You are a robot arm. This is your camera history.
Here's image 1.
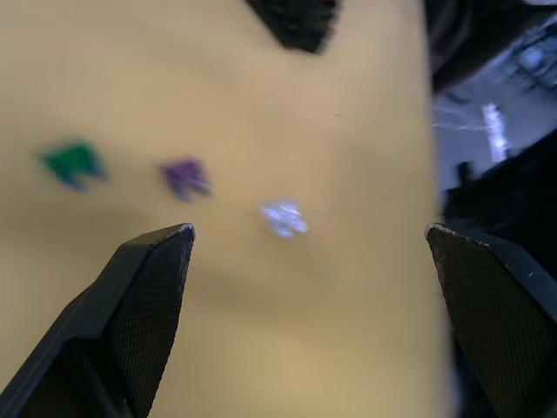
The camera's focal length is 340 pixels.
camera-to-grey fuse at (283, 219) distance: 0.177 metres
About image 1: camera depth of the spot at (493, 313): 0.071 metres
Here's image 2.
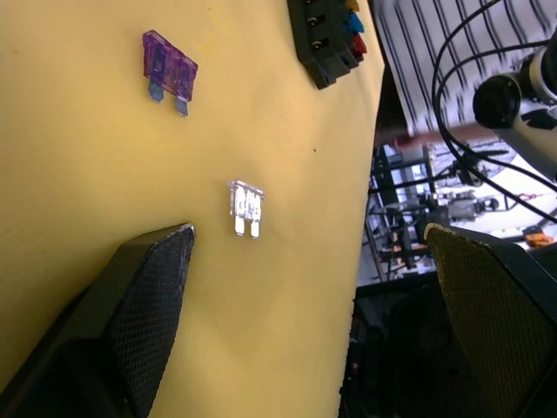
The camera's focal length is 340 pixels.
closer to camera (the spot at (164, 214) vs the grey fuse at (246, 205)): the spot at (164, 214)
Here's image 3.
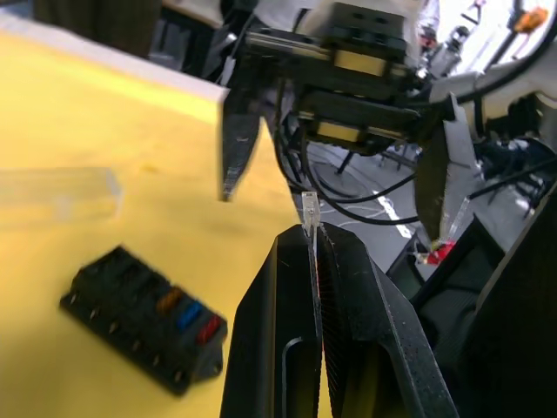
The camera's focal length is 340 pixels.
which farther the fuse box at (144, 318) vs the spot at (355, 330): the fuse box at (144, 318)
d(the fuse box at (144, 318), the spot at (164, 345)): 0.018 metres
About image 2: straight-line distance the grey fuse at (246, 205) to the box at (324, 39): 0.136 metres
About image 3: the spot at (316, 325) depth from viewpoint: 0.059 metres
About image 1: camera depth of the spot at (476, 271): 0.078 metres
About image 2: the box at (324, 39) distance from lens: 0.206 metres
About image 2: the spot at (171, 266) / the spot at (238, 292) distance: 0.038 metres
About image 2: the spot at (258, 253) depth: 0.126 metres
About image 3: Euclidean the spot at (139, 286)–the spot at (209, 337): 0.049 metres
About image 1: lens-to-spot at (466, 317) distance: 0.082 metres
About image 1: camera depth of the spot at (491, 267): 0.072 metres
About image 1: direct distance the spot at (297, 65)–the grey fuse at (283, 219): 0.132 metres
